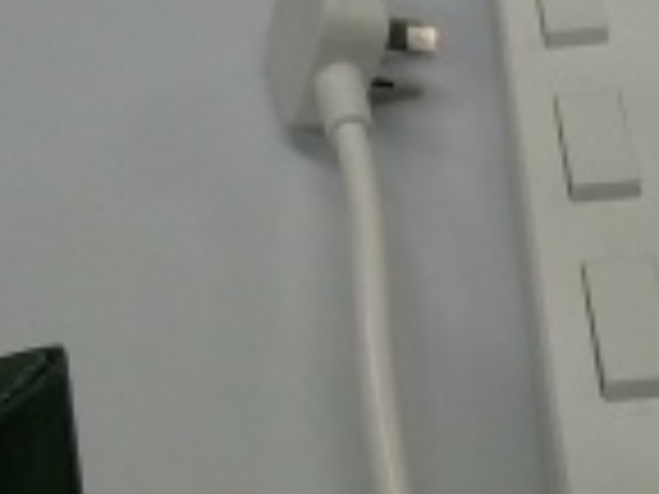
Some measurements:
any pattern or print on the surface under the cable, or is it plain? plain, no visible pattern
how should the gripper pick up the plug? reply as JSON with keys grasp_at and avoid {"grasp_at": "the plug body", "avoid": "pulling on the cable or squeezing the pins"}
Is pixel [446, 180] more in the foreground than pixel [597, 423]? No
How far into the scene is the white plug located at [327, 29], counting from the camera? 8.8 inches
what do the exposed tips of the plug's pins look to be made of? The tips look like shiny metal.
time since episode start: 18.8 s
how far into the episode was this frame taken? It was taken 18.8 s after the episode started.
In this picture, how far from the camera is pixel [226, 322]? 8.7 inches
